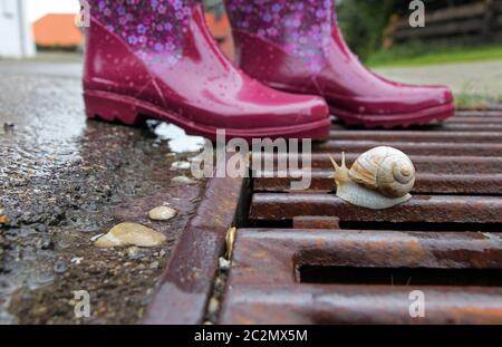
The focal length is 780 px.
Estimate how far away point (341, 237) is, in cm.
46.8
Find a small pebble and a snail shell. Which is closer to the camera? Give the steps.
Small pebble: at (131, 237), depth ~ 47.0 cm
Snail shell: at (376, 179), depth ~ 52.5 cm
Compare the depths: 47.0 < 52.5
Closer to the camera: small pebble
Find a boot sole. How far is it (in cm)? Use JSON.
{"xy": [151, 111], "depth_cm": 69.2}
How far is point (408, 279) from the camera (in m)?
0.481
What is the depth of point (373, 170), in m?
0.538
